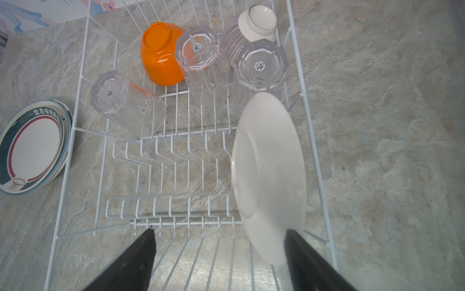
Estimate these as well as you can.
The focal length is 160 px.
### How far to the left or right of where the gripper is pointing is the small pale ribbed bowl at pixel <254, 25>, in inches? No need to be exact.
right: 2in

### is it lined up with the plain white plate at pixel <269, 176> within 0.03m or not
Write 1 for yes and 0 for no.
0

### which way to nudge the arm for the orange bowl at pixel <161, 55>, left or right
left

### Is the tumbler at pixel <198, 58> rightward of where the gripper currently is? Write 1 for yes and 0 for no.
0

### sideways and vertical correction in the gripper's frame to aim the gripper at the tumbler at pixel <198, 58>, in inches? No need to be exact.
left: 1in and up: 3in

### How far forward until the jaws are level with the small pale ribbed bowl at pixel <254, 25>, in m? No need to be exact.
0.24m

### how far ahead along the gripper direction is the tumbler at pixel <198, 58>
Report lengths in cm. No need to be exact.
19cm

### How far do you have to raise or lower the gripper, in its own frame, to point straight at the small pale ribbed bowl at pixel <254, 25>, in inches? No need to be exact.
up: 5in

